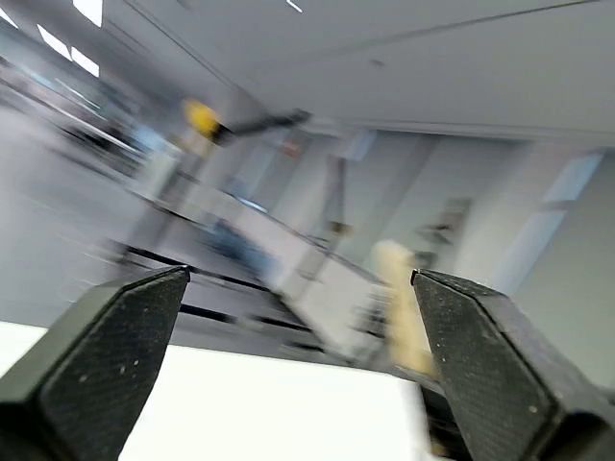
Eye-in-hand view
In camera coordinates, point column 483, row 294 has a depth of 2.8 inches.
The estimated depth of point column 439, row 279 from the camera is 3.3 inches.
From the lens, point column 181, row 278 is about 3.7 inches away.
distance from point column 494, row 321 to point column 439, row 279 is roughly 0.9 inches
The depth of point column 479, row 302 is 2.7 inches.
